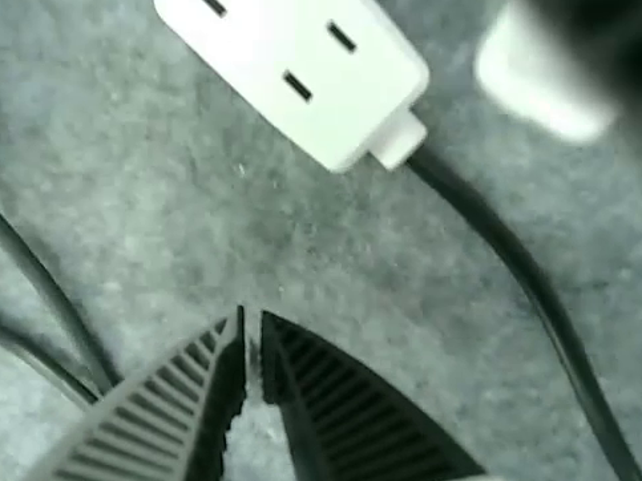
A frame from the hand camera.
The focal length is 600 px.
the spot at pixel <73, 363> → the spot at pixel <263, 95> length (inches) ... 3
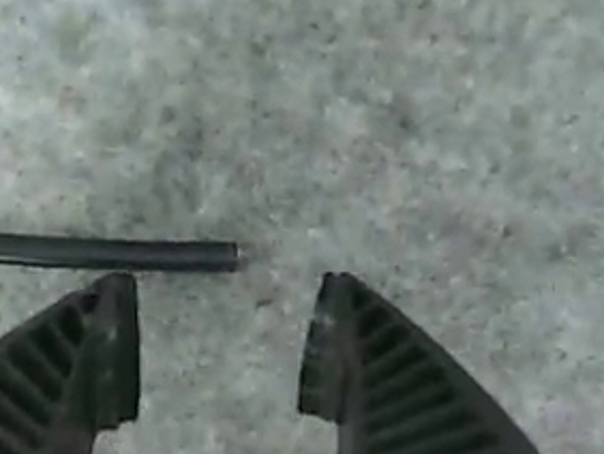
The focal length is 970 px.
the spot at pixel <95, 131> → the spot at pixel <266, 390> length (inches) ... 2
